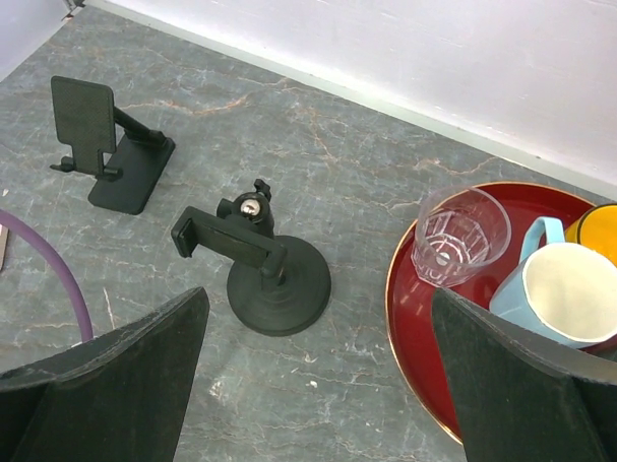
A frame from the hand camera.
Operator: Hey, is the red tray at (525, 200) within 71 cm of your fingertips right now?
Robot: Yes
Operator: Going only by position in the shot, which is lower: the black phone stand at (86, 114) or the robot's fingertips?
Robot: The robot's fingertips
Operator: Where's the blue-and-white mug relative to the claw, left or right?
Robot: Right
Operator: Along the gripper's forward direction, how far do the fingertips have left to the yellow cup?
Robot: 17.2 cm
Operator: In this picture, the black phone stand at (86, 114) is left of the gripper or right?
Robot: Left
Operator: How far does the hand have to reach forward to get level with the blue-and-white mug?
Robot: 9.2 cm
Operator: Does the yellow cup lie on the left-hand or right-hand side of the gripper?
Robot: Right
